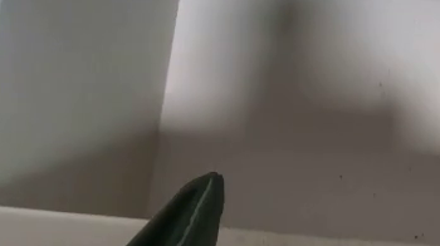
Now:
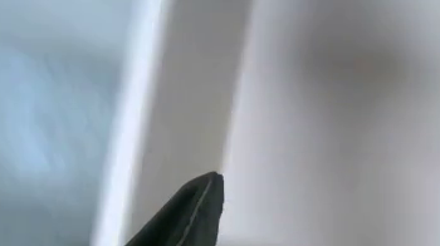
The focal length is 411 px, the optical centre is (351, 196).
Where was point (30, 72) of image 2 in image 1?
out of view
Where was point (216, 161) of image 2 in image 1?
out of view
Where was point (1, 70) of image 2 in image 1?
out of view
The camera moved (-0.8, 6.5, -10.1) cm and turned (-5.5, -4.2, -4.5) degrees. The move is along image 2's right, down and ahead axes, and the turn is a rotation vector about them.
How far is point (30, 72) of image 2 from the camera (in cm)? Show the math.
In image 1: out of view, so can't triangulate
Depth by eye: about 78.0 cm
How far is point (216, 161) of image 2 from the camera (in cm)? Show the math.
In image 1: out of view, so can't triangulate
Depth by eye: about 37.0 cm
